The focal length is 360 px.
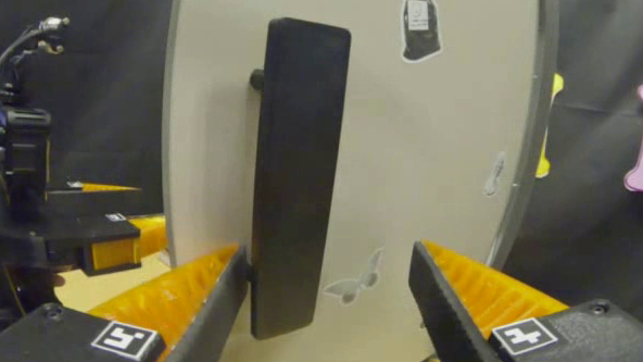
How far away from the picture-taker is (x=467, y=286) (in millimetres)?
113

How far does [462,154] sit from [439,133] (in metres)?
0.044

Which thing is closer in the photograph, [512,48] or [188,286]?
[188,286]

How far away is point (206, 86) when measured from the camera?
0.118 meters

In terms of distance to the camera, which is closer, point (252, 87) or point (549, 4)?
point (252, 87)

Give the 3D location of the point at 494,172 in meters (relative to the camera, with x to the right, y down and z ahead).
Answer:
(0.167, -0.003, 0.308)

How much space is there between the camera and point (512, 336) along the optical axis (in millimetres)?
75

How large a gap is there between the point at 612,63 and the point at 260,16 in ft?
2.651

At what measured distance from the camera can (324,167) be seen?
0.137 metres

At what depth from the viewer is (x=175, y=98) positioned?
112mm

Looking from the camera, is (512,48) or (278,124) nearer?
(278,124)

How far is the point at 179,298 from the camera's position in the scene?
108 mm

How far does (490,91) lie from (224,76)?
0.734ft

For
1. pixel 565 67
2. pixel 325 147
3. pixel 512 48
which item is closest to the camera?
pixel 325 147

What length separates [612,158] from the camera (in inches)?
22.21

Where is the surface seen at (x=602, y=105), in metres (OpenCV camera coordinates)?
(0.616, -0.145, 0.560)

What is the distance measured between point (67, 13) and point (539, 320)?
1.229 m

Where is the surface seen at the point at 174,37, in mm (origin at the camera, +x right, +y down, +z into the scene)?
(-52, -55, 104)

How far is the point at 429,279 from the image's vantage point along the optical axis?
0.128m

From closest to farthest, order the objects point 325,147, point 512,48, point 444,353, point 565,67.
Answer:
point 444,353
point 325,147
point 512,48
point 565,67

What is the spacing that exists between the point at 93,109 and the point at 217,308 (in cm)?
89.7

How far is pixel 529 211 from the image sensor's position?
679 mm

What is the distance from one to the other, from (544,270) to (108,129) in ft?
3.761
